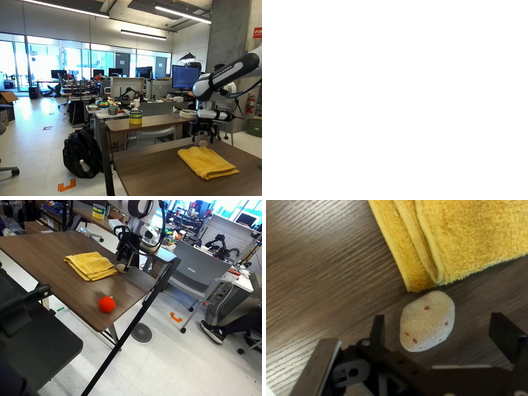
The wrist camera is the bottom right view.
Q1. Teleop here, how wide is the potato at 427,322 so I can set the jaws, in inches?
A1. ~2.1 in

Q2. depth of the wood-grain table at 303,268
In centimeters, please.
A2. ~17.3 cm

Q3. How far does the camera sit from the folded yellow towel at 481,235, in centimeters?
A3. ~15.5 cm

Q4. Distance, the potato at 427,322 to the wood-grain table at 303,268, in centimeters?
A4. ~11.6 cm

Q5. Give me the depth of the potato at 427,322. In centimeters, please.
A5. ~15.6 cm

